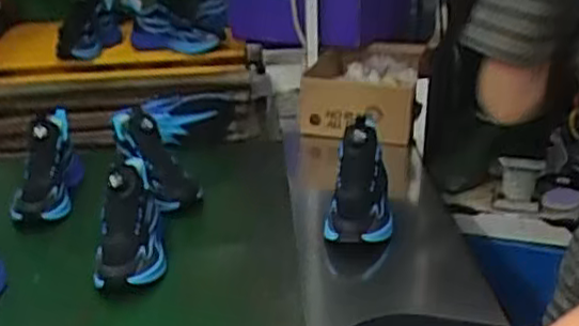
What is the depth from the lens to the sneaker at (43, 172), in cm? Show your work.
Edges: (63, 107), (34, 221)
Actual span across the view ≈ 19.3 cm
Apparent span = sqrt((63 - 34)^2 + (221 - 107)^2) = 118 px
Focal length ≈ 730 px
Distance from the camera = focal length * actual span / apparent span = 730 * 19.3 / 118 = 119.4 cm
